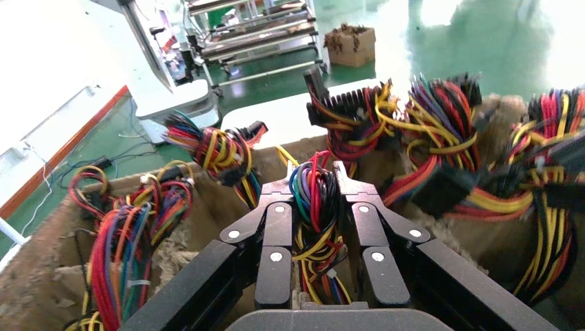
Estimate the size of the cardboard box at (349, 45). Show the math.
Physical size ≈ 47.5 cm
Opposite edges: (325, 43), (374, 47)
Size in pixels = √((374 − 325)² + (47 − 43)²) = 49 px
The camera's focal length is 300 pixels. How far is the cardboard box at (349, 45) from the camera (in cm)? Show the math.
Distance = focal length × physical size / size in pixels = 300 × 47.5 / 49 = 290.8 cm
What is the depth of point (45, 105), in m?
2.656
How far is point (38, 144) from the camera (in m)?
2.529
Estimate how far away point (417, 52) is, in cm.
293.9
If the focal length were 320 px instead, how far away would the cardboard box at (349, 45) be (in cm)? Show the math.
Distance = focal length × physical size / size in pixels = 320 × 47.5 / 49 = 310.2 cm
